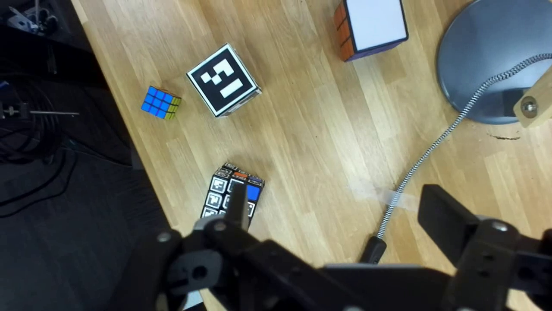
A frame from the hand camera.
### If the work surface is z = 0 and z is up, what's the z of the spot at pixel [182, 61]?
Its height is 0.0 centimeters.

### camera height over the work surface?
It's 38.8 centimeters up.

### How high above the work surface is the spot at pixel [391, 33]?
It's 5.8 centimeters up.

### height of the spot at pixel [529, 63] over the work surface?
It's 1.7 centimeters up.

